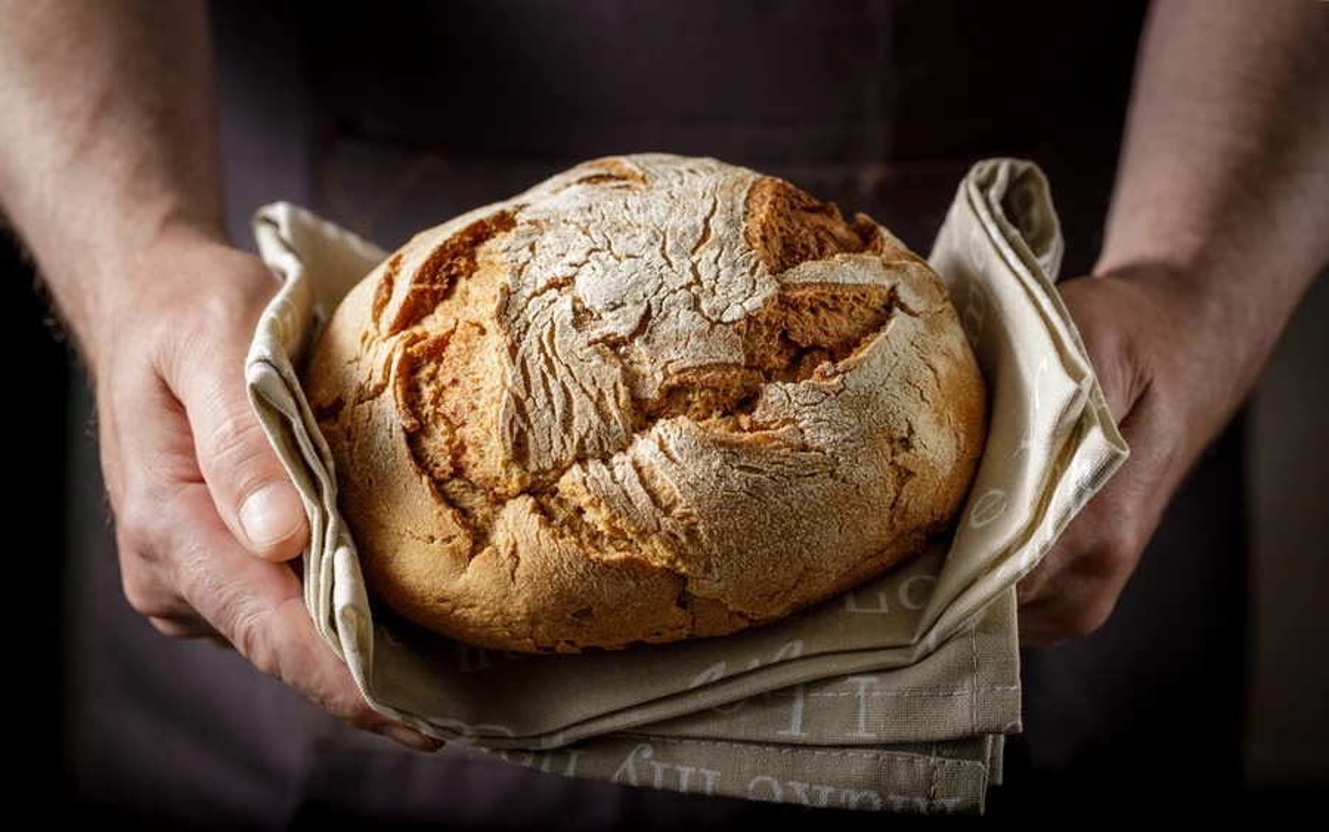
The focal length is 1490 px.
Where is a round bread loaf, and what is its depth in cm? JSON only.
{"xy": [643, 410], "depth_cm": 46.5}
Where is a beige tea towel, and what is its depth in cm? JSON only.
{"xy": [784, 680], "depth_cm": 47.5}
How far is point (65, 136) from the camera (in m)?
0.61
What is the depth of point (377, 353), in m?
0.49
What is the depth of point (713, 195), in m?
0.50
